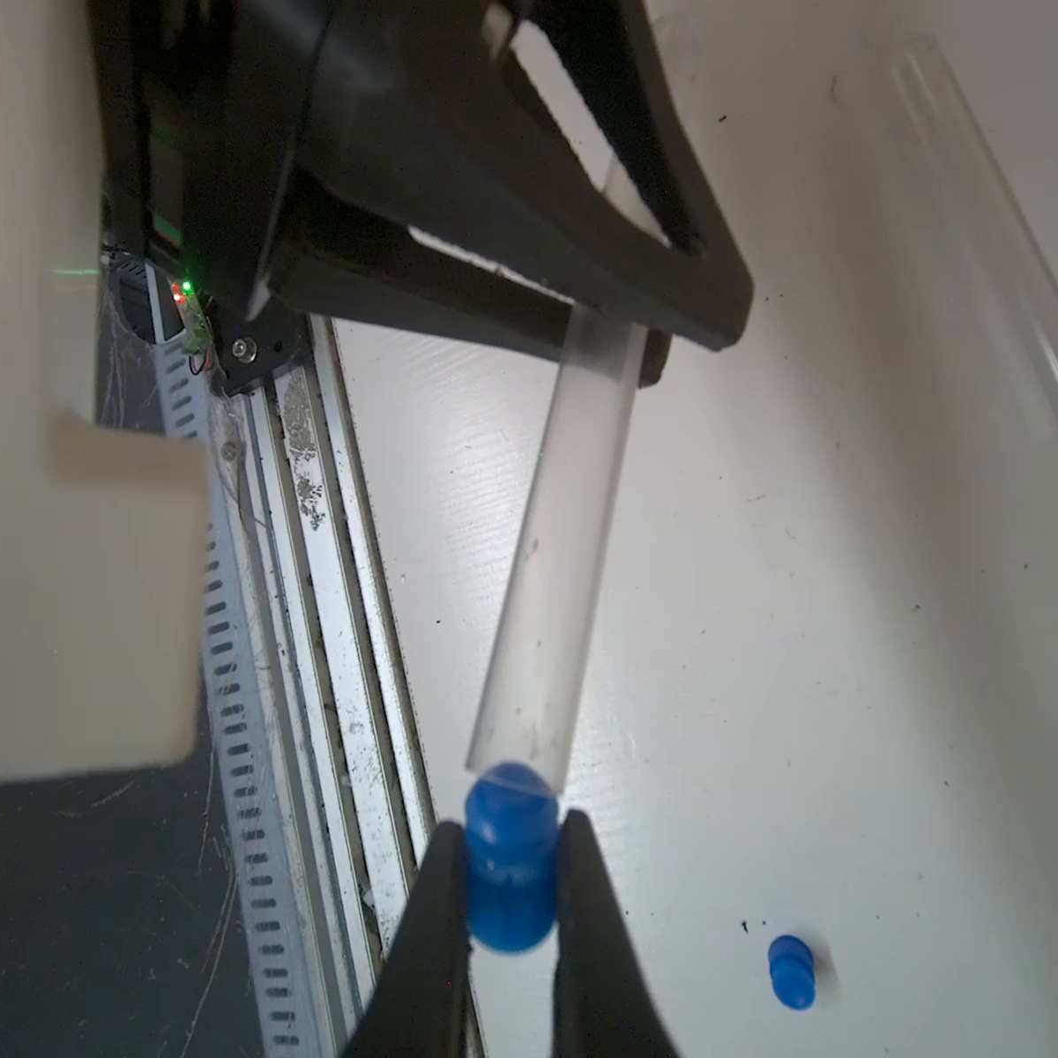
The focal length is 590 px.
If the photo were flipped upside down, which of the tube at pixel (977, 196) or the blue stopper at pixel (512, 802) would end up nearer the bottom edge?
The tube.

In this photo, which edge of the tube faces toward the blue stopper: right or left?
Left.

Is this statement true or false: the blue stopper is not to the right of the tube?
True.

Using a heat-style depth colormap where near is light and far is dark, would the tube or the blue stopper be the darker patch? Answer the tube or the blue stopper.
The tube.

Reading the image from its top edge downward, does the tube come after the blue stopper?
No.

